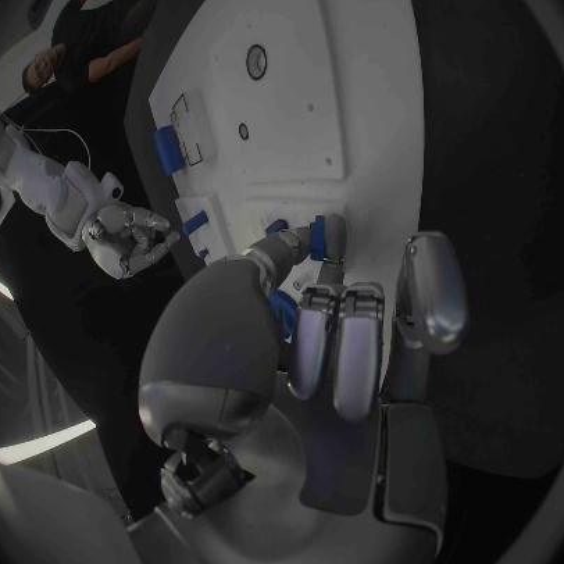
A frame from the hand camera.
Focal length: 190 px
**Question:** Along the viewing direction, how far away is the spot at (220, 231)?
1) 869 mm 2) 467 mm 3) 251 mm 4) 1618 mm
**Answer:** 3) 251 mm

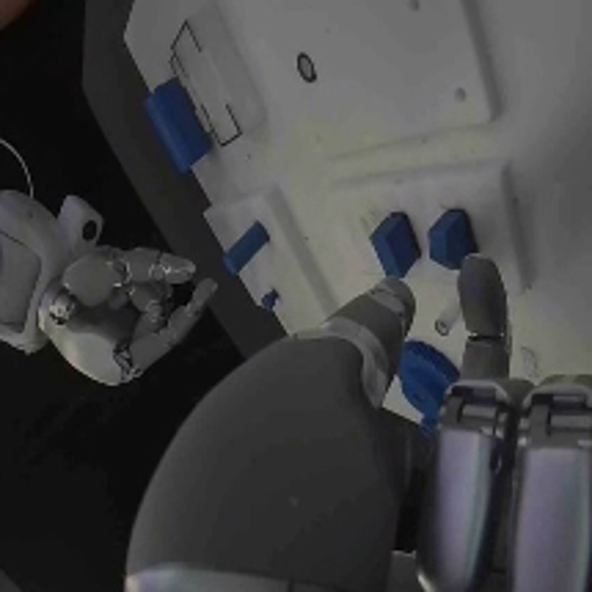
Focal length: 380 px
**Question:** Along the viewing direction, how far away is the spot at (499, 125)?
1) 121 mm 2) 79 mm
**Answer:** 1) 121 mm

